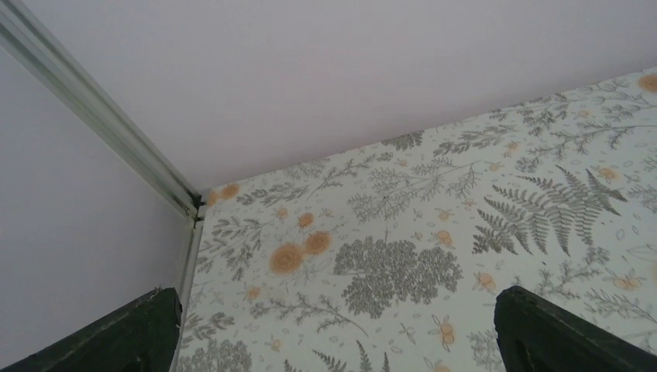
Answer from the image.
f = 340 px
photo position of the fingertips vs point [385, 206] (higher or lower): lower
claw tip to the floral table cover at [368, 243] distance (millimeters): 283
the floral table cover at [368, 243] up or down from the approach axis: down
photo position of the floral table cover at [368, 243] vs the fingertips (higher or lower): higher
